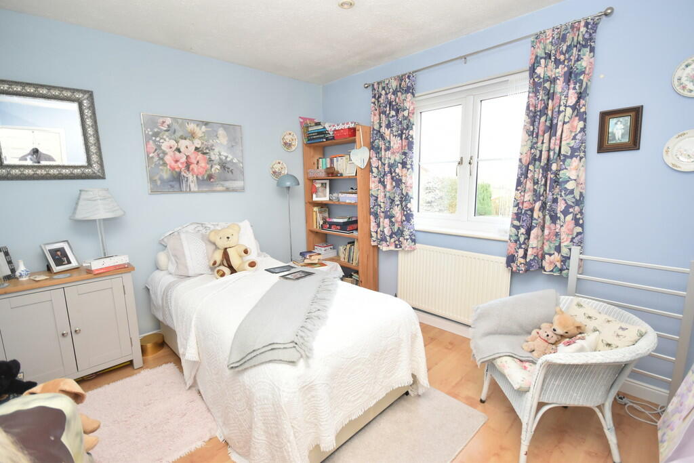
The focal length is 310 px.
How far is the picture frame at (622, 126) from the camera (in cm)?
176.3
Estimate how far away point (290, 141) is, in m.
3.24
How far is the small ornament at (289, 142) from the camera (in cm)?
325.4
